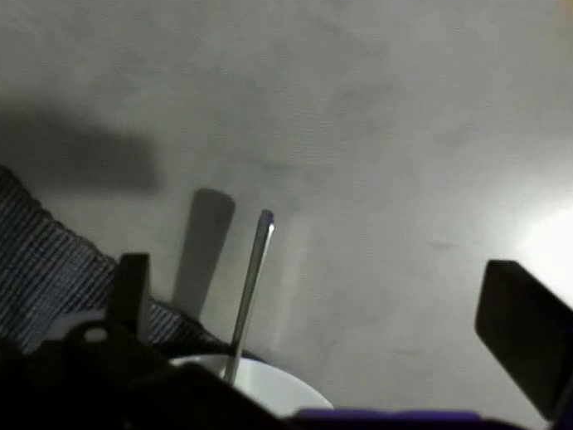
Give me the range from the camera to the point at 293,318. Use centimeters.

26 cm

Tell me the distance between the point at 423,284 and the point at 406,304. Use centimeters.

1 cm

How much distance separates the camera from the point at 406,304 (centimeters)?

27 cm

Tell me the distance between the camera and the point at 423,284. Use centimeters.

27 cm

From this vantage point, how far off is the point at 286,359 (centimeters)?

26 cm

